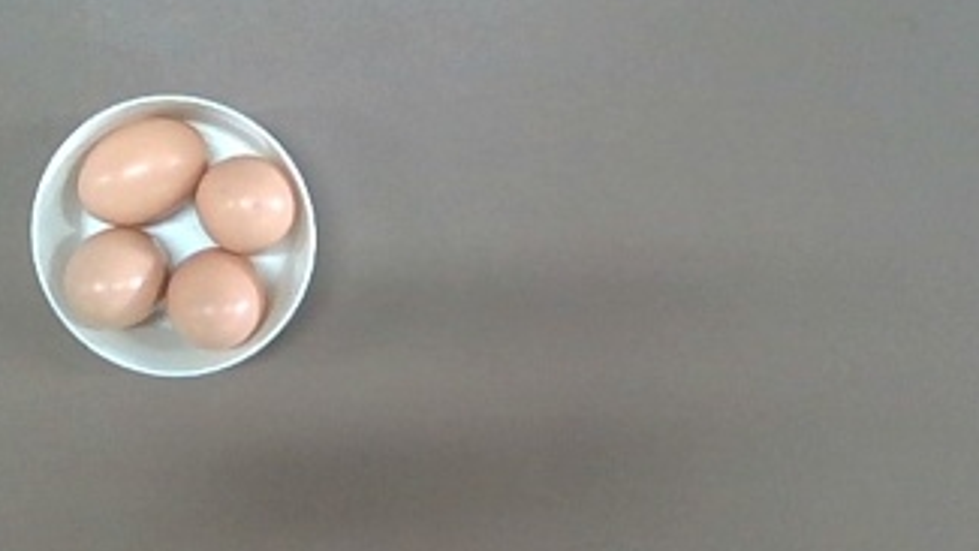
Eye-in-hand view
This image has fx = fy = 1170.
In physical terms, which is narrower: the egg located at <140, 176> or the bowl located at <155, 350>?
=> The egg.
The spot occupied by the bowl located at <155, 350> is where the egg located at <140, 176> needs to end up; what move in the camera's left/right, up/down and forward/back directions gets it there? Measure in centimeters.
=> Right 0.4 centimetres; down 7.4 centimetres; forward 1.4 centimetres.
